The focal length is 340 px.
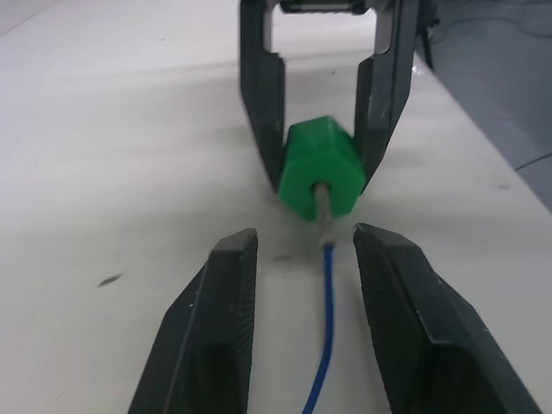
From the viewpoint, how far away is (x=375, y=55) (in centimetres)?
10.9

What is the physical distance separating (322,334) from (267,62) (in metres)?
0.09

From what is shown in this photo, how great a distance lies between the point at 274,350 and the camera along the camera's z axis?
9.7cm

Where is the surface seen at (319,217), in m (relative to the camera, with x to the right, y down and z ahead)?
(0.015, 0.004, 0.115)

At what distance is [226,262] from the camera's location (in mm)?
75

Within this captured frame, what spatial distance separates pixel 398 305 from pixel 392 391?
20 mm

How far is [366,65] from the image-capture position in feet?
0.38

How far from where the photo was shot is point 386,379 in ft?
0.24

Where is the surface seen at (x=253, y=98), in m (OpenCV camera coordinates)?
(-0.008, -0.038, 0.119)

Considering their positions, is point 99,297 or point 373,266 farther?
point 99,297

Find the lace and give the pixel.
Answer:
(329, 310)

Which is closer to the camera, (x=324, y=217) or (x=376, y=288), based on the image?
(x=376, y=288)

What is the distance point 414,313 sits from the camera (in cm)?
6.1

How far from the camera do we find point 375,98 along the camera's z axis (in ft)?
0.37

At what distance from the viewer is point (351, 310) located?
0.338ft

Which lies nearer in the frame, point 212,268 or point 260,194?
point 212,268
